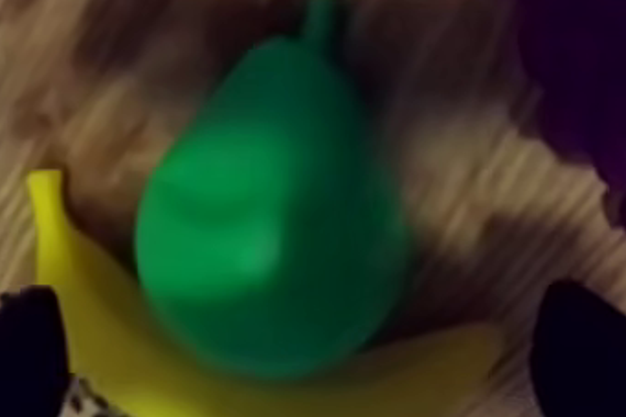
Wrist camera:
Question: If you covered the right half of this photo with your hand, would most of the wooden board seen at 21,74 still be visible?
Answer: yes

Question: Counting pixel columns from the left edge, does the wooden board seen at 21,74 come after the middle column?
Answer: no

